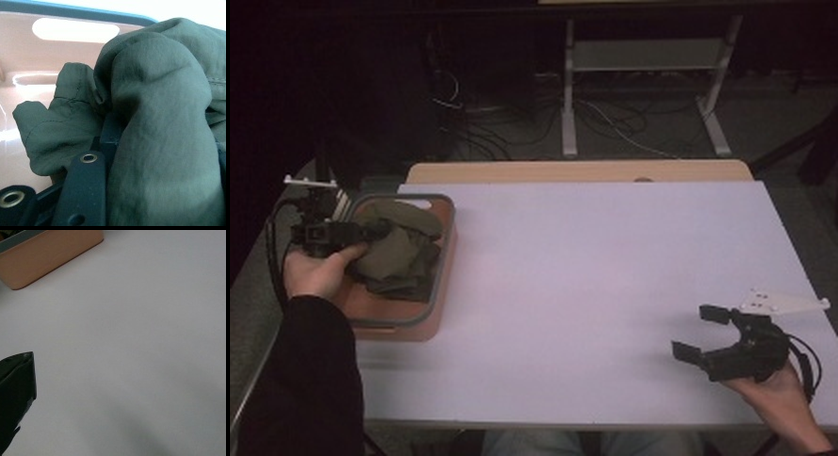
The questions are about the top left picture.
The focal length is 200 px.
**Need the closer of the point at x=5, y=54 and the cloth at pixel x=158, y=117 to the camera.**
cloth at pixel x=158, y=117

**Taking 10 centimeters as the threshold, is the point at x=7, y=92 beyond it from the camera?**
Yes

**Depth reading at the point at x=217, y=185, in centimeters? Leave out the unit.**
6.0

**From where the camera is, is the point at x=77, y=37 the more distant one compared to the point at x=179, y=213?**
Yes

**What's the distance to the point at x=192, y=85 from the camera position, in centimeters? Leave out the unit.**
7.5

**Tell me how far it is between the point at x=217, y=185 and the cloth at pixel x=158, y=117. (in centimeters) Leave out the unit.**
2.8

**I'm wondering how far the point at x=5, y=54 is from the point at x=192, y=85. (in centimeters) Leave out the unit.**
19.3

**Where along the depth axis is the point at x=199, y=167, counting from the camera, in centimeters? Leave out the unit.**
6.1

